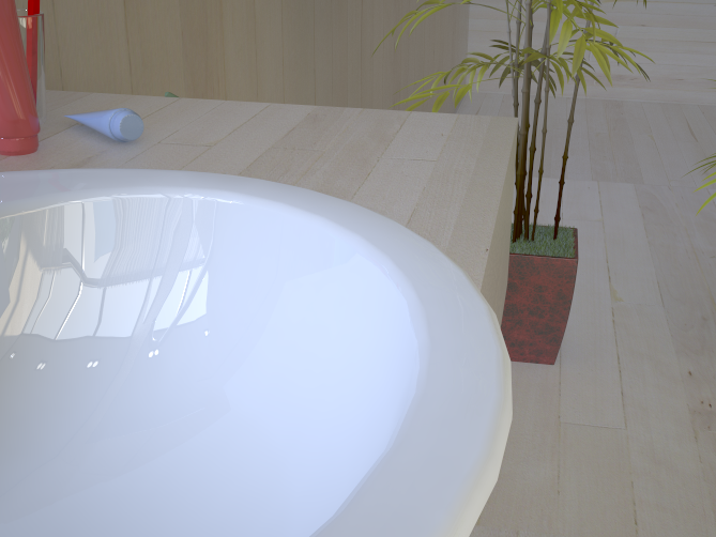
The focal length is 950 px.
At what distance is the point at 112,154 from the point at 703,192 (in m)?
2.89

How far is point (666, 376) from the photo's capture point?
2.04 metres

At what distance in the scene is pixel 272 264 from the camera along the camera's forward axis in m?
0.62

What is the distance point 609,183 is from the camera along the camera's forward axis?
337 centimetres

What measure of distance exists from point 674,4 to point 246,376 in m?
5.75

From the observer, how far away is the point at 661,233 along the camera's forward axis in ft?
9.45

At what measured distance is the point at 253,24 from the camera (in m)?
1.78

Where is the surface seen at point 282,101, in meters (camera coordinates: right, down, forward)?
(-0.16, -0.35, 2.01)

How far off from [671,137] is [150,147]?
4.74 meters

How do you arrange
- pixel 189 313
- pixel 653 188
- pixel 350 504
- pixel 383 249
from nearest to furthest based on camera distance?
pixel 350 504 → pixel 383 249 → pixel 189 313 → pixel 653 188

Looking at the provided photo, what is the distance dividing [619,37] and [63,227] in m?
5.71

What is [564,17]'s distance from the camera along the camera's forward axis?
19.3ft

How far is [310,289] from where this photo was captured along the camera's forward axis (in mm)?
593

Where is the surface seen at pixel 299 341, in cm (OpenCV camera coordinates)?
(-4, 4, 59)

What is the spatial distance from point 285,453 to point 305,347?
0.23 feet

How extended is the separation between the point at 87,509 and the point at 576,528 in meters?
1.15

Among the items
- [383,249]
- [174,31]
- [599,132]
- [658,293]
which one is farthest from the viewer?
[599,132]

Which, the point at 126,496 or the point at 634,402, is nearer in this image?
the point at 126,496

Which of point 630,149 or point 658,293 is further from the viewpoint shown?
point 630,149

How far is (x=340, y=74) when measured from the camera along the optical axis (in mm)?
2533

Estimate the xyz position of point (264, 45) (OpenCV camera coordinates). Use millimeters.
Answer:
(-181, -437, 1859)

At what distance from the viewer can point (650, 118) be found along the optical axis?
18.1 ft

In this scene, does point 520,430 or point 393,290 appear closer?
point 393,290
